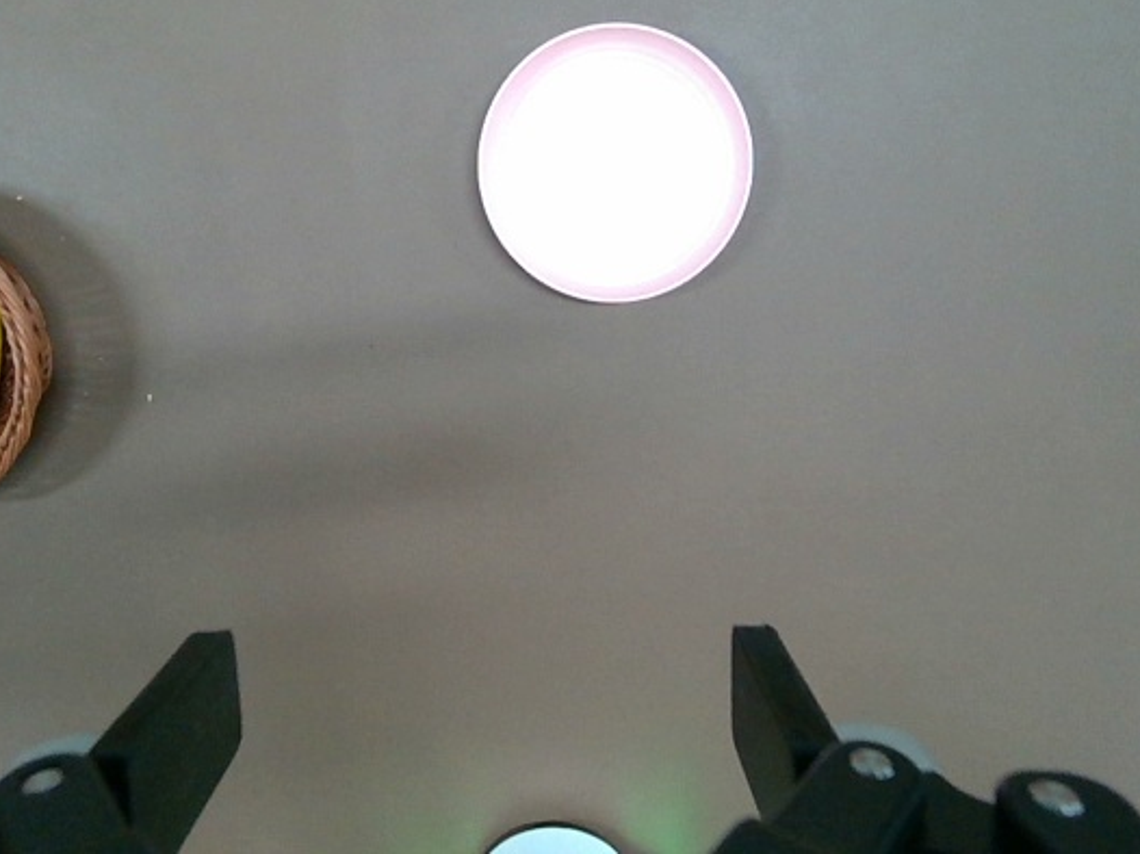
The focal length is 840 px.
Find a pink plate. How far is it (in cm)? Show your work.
Pixel: (614, 150)
Edge pixels: (615, 24), (615, 302)
Apparent size = 302 − 24 = 278 px
Physical size ≈ 19.6 cm
Depth = focal length × physical size ÷ apparent size = 840 × 19.6 ÷ 278 = 59.2 cm
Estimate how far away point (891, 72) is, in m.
0.595
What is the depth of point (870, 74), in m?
0.596
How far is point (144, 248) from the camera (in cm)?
63.0
